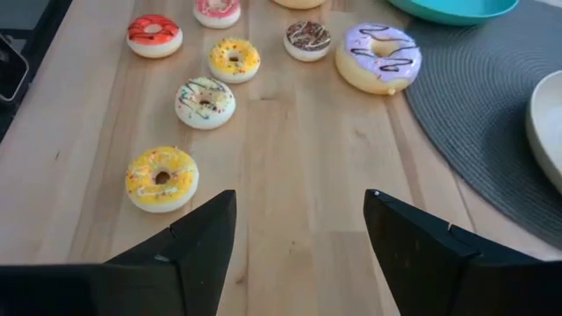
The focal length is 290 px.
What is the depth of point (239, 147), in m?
0.236
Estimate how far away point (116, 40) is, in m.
0.280
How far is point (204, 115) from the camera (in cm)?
22.6
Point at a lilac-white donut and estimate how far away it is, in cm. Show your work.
Pixel: (378, 53)
Opposite edges: (339, 46), (418, 72)
Apparent size = √((418 - 339)² + (72 - 46)²) = 83 px
True size ≈ 7.8 cm
Distance from the camera = focal length · true size / apparent size = 290 · 7.8 / 83 = 27.3 cm
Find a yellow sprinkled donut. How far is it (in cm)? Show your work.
Pixel: (162, 172)
Opposite edges: (126, 179), (198, 179)
Apparent size = 198 - 126 = 72 px
True size ≈ 4.8 cm
Distance from the camera = focal length · true size / apparent size = 290 · 4.8 / 72 = 19.3 cm
